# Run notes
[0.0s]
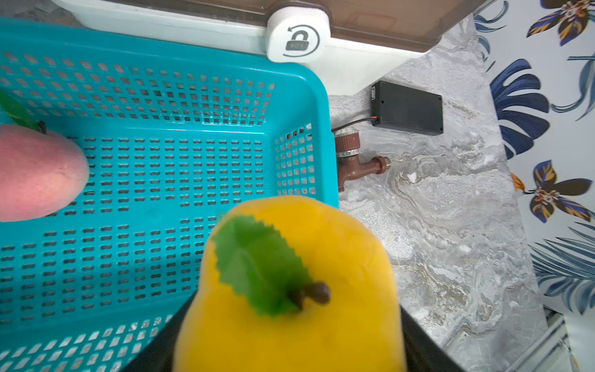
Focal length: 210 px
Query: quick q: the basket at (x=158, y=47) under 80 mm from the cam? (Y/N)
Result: N
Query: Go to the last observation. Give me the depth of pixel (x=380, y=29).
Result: about 187 mm
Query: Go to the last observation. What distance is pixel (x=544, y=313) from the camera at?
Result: about 517 mm
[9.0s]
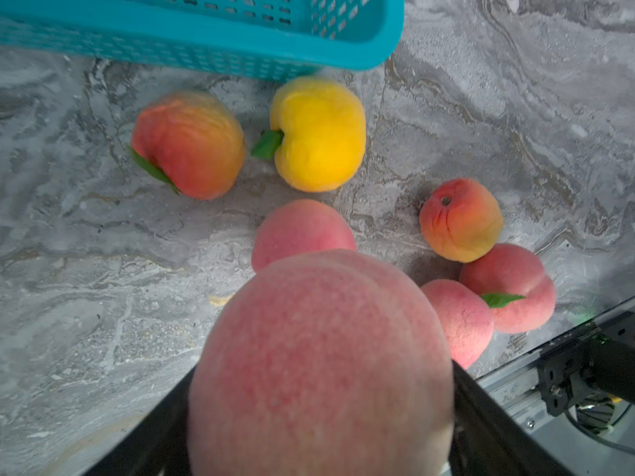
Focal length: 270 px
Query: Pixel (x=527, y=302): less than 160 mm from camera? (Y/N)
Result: N
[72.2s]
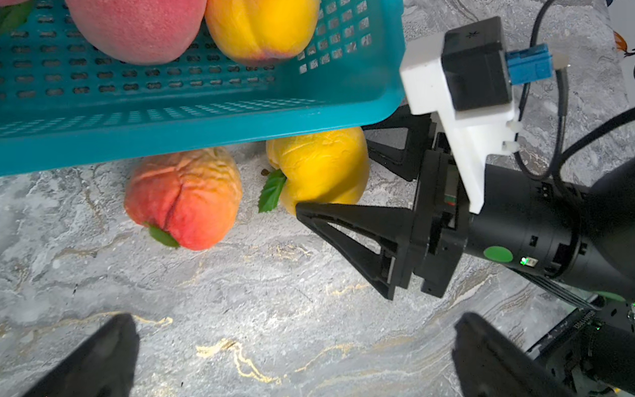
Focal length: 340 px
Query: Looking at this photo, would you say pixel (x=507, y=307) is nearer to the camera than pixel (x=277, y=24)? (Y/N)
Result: N
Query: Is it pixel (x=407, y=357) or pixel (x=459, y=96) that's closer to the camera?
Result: pixel (x=459, y=96)
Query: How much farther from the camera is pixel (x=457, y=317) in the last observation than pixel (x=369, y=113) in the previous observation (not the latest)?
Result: 128 mm
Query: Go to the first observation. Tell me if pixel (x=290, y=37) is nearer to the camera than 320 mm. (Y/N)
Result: Y
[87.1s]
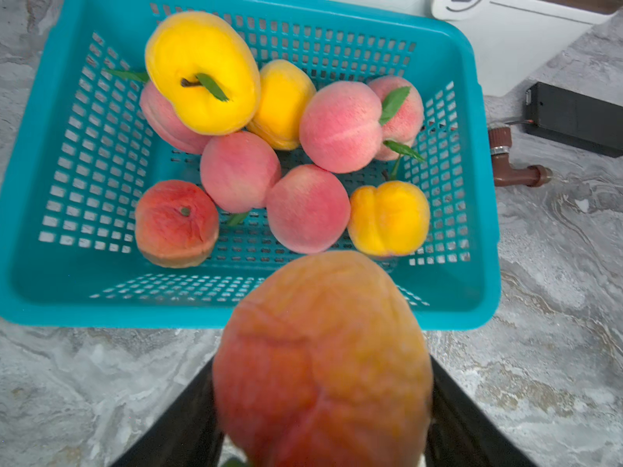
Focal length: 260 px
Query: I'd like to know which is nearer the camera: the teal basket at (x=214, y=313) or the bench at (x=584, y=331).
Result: the teal basket
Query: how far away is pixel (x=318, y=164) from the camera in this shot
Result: about 234 mm
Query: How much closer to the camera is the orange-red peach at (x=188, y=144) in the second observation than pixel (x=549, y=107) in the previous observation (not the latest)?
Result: 296 mm
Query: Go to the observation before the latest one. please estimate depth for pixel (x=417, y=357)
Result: about 361 mm
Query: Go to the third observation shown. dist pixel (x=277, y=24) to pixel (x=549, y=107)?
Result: about 419 mm
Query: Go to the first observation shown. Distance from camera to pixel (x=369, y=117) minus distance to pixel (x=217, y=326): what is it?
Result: about 276 mm
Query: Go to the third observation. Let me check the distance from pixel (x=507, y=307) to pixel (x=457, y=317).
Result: about 80 mm
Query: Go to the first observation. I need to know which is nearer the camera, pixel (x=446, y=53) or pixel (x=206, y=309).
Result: pixel (x=206, y=309)
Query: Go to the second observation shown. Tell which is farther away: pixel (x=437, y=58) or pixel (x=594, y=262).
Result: pixel (x=594, y=262)
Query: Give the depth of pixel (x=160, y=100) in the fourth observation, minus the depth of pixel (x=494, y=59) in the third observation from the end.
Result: -60 mm
